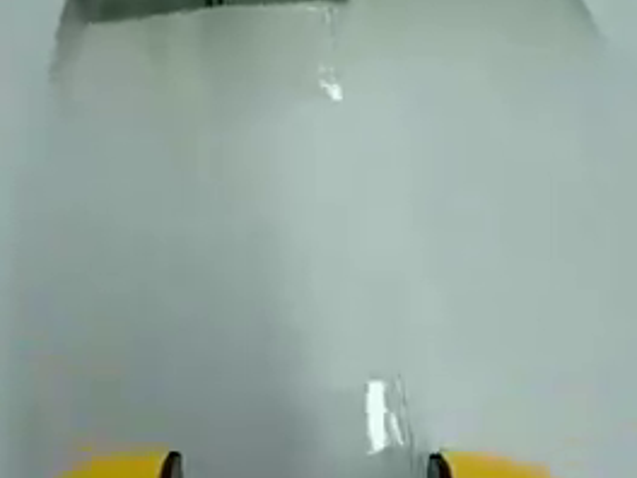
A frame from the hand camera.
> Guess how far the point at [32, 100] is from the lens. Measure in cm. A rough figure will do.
Roughly 16 centimetres.
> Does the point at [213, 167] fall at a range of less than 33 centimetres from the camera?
Yes.
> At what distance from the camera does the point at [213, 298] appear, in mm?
143 millimetres, roughly.
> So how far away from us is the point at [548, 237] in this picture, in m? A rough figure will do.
0.16 metres from the camera.
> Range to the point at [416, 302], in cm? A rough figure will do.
The camera is 15 centimetres from the point at [416, 302].
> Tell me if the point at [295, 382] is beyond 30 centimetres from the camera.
No.
